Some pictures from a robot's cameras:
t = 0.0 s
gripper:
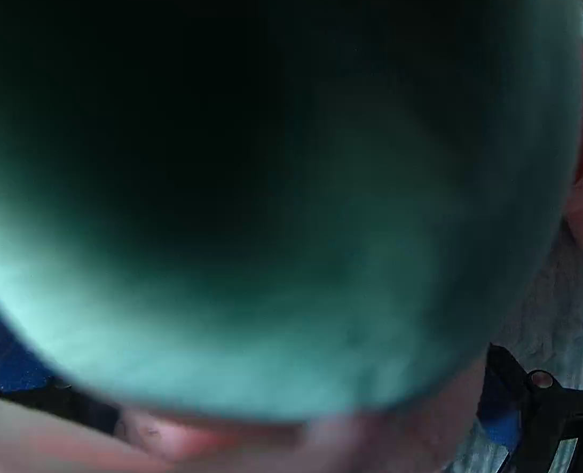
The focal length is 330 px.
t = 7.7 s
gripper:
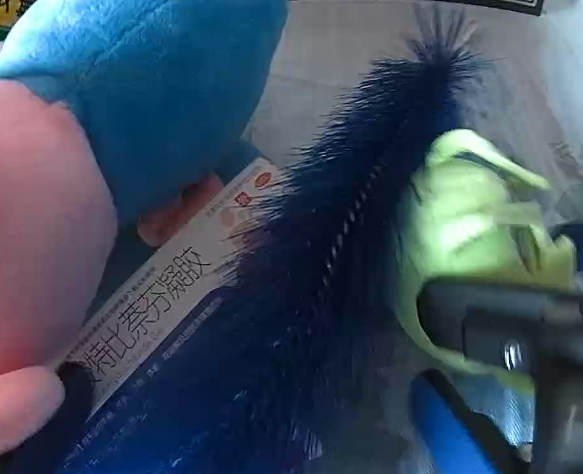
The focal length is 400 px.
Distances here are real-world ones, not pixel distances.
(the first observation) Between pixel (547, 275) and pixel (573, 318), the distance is three centimetres.
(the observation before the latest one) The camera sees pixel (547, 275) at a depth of thirteen centimetres.
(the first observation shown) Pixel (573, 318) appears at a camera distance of twelve centimetres.
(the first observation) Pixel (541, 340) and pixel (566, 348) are two centimetres apart.
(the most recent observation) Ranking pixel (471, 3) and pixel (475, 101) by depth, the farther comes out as pixel (471, 3).
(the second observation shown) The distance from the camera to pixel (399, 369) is fifteen centimetres.
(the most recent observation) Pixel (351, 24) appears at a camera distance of twenty-seven centimetres.
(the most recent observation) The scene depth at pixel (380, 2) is twenty-nine centimetres.
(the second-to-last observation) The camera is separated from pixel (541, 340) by twelve centimetres.
